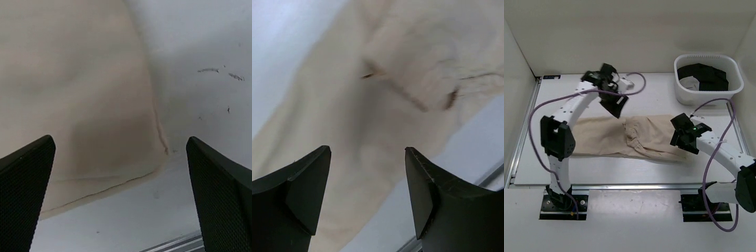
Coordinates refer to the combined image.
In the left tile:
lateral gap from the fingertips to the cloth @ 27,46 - 6.7 cm to the left
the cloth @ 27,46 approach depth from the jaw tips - 7.2 cm
